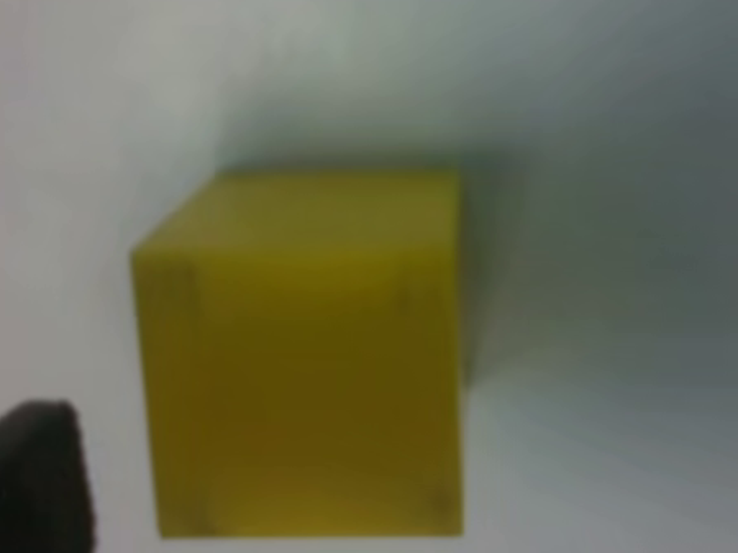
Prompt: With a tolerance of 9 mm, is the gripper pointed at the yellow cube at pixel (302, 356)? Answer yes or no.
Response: No.

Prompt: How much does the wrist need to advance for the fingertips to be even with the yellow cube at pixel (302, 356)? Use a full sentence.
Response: In the gripper's forward direction, the gap from the tips to the yellow cube at pixel (302, 356) measures 0.6 cm.

